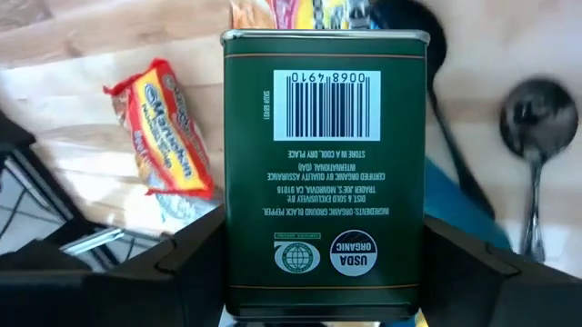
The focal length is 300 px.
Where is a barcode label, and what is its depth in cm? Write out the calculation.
Position in the image: (326, 100)
Edge pixels: (273, 105), (379, 105)
Apparent span = 379 - 273 = 106 px
Physical span: about 2.8 cm
Depth = focal length * physical span / apparent span = 300 * 2.8 / 106 = 7.9 cm
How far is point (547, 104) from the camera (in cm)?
18.5
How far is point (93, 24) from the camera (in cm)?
30.8
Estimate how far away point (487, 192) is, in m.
0.239
